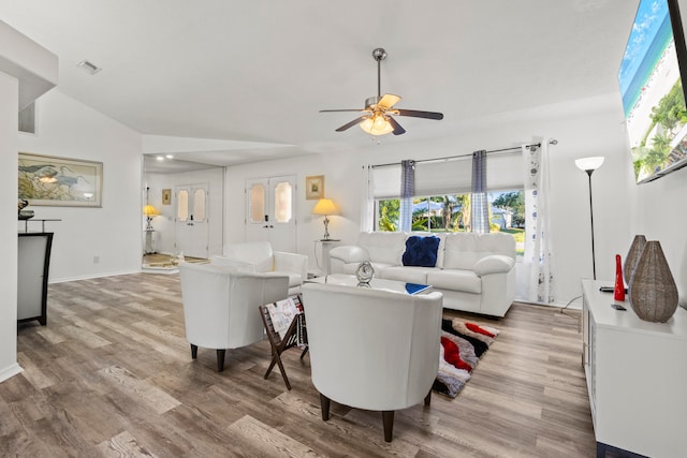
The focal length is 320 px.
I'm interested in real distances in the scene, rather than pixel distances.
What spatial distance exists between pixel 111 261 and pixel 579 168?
764 cm

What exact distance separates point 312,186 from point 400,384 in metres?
5.21

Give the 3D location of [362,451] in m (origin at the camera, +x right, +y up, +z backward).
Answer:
(0.09, -1.01, -1.44)

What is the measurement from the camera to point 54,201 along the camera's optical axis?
5184 mm

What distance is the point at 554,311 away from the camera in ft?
12.4

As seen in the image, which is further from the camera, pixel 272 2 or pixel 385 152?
pixel 385 152

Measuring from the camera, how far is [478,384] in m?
2.07

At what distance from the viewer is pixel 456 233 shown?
4.45 m

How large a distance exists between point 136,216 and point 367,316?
21.3ft

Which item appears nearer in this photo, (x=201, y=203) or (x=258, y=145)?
(x=258, y=145)

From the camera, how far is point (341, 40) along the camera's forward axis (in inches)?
112

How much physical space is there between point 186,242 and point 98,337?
17.6 feet

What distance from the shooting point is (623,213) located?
3.70 m

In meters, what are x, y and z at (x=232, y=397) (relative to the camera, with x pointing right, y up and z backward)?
(-0.67, -1.01, -1.90)

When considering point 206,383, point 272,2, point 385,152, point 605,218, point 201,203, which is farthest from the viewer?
point 201,203

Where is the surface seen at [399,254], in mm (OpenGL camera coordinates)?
(818, -374, -4598)

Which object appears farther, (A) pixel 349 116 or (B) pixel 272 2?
(A) pixel 349 116

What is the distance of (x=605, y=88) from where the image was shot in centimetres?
325

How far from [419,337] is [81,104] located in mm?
6846

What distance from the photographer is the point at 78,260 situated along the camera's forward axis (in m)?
5.48

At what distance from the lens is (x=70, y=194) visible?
5363 millimetres

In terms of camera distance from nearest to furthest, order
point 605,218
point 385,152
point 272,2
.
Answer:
point 272,2, point 605,218, point 385,152

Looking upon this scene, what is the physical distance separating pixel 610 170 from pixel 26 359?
595 cm
